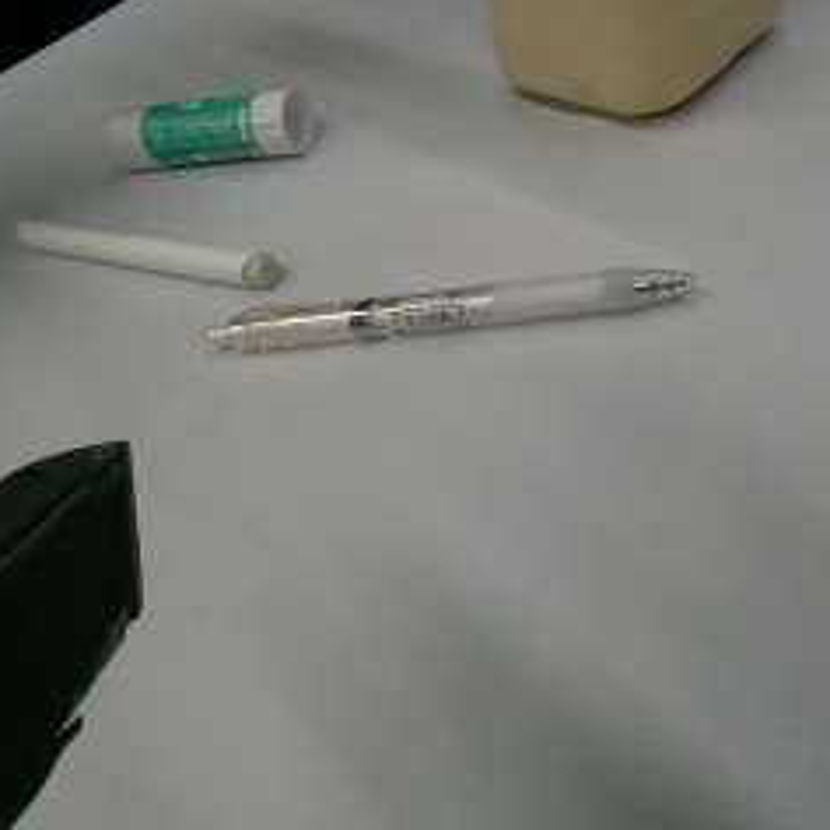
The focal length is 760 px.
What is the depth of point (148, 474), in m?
0.22
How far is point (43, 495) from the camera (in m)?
0.08
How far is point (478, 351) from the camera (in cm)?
21.3
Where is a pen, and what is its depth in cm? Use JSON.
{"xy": [453, 309], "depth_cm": 21.7}
